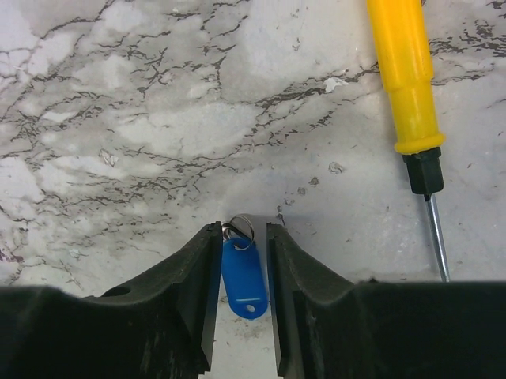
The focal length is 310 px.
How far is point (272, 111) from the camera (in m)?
0.145
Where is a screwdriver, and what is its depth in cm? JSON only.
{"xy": [399, 35], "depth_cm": 11.3}
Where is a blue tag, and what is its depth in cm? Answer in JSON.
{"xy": [241, 268], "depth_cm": 16.3}
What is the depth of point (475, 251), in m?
0.141
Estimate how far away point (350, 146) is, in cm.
14.1
